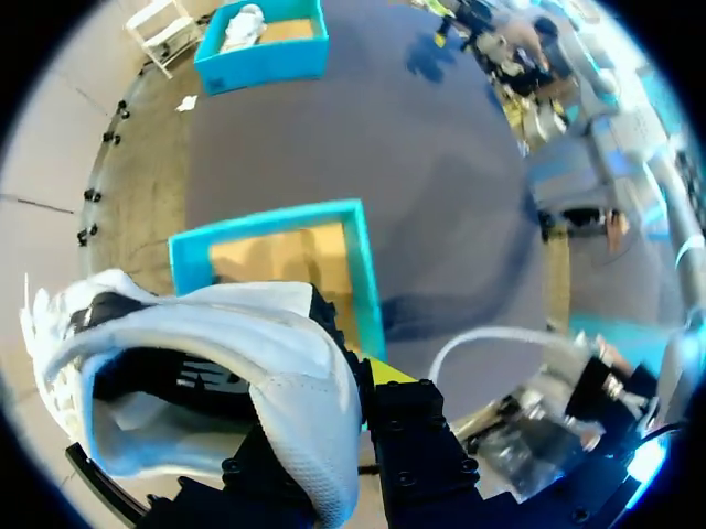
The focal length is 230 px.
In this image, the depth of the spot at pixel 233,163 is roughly 41.7 cm.
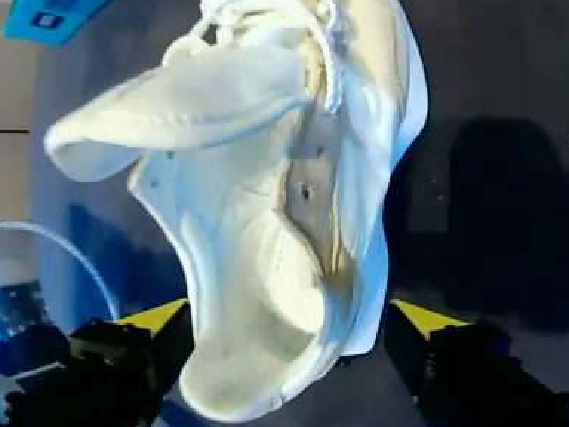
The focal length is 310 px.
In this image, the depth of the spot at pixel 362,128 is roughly 12.9 cm.
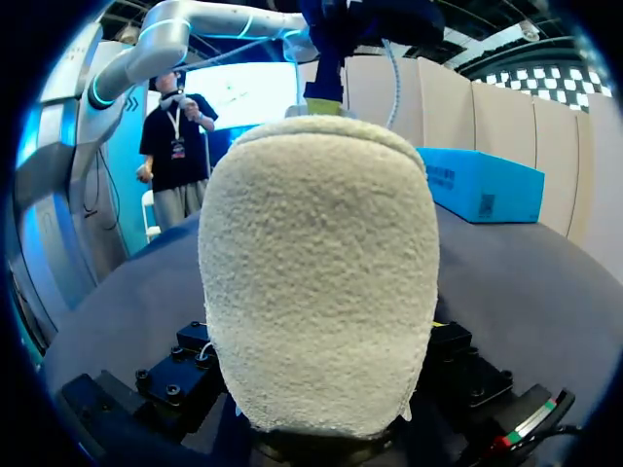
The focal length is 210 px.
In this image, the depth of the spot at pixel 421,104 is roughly 137.1 cm.
